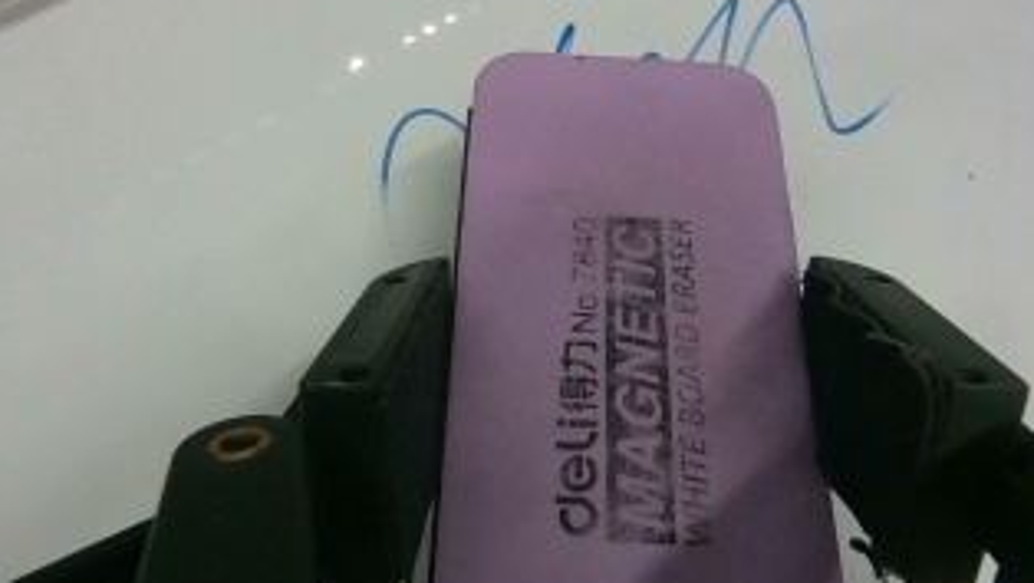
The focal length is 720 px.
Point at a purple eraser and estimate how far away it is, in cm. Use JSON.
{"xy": [640, 568], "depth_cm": 7.7}
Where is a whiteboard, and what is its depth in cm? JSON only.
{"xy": [136, 225], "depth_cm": 13.9}
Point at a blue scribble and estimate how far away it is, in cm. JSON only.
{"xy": [726, 18], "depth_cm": 16.7}
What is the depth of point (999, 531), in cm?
6.8
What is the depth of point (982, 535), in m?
0.070
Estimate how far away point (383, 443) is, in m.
0.070
